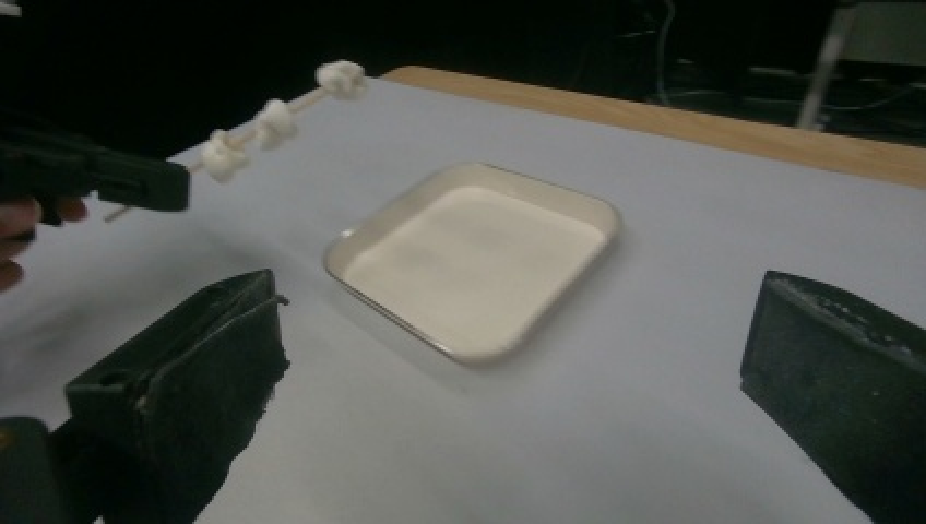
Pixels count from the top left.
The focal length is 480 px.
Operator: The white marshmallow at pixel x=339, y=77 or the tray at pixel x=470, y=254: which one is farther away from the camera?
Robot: tray
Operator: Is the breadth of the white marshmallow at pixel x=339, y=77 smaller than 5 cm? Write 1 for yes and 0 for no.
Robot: 1
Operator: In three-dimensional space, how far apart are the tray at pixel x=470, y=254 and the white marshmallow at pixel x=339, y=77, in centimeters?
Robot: 13.4
